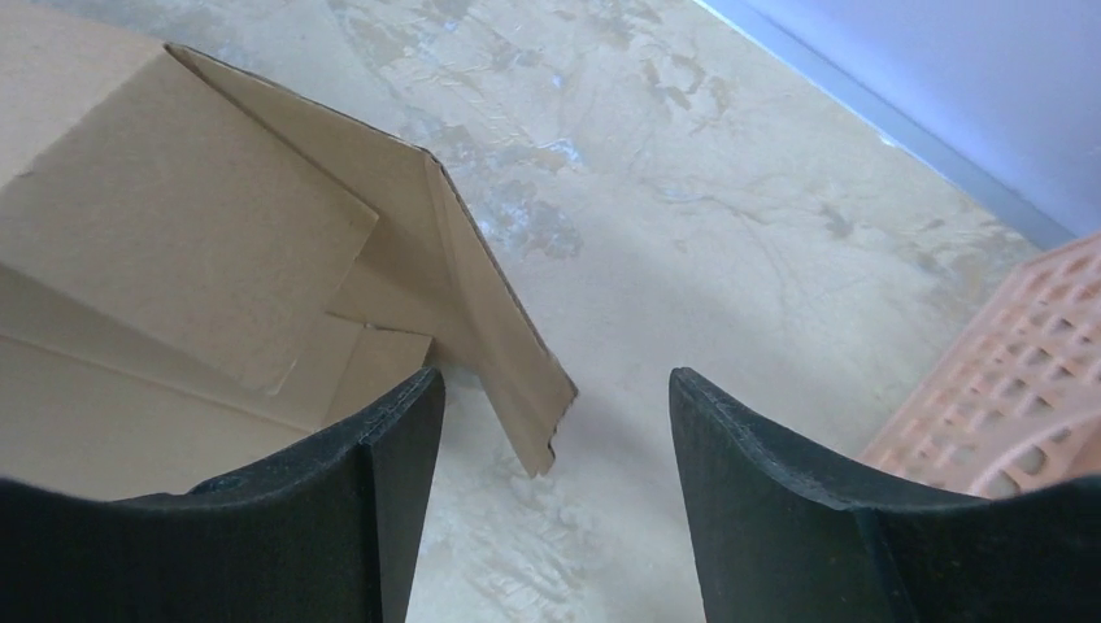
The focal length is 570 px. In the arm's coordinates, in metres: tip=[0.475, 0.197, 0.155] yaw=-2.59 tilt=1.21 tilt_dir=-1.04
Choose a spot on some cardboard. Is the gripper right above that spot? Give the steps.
Cardboard: at (246, 258)
Spot straight below the gripper: (544, 437)
Offset right in the picture ≈ -0.072 m
Offset up in the picture ≈ 0.021 m
Picture right, in the arm's axes = (cos(yaw), sin(yaw)) = (cos(-2.59), sin(-2.59)) = (-0.852, -0.524)
Picture up, in the arm's axes = (-sin(yaw), cos(yaw)) = (0.524, -0.852)
Move = offset right × picture right + offset up × picture up = -0.072 × (-0.852, -0.524) + 0.021 × (0.524, -0.852) = (0.072, 0.020) m
New position = tip + move = (0.475, 0.197) + (0.072, 0.020) = (0.547, 0.217) m
Length of the move = √(0.072² + 0.020²) = 0.075 m
Lined up (within 0.02 m)? 0.075 ≥ 0.02, so no
